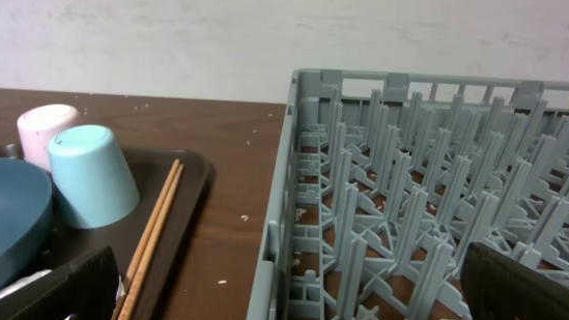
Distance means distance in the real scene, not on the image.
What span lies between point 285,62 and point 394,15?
18.9 cm

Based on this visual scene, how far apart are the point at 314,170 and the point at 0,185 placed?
337mm

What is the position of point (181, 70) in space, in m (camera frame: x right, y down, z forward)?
(-0.182, -0.159, 0.597)

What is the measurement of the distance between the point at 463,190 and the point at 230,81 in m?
0.412

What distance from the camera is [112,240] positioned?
32.2cm

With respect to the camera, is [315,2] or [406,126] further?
[315,2]

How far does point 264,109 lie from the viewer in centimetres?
58.7

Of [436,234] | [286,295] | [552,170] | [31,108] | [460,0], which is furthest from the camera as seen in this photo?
[31,108]

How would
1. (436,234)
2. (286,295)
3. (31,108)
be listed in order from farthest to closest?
(31,108), (436,234), (286,295)

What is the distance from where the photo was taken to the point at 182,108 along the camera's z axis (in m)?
0.585

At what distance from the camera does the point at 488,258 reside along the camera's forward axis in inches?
3.05

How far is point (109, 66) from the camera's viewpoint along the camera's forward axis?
23.83 inches

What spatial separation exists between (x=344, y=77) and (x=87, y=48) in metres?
0.456

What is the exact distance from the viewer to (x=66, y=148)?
305mm

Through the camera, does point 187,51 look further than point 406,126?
Yes

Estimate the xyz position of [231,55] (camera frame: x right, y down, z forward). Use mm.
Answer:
(-90, -180, 574)

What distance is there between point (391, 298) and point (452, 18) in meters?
0.451

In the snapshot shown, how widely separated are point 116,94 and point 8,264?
0.439 meters

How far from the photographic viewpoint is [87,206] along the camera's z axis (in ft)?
1.071

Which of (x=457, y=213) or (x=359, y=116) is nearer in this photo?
(x=457, y=213)

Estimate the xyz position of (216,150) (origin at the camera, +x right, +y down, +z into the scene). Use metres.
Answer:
(-0.094, -0.013, 0.468)

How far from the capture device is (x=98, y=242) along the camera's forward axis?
32.0cm

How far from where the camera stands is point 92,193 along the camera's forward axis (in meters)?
0.320
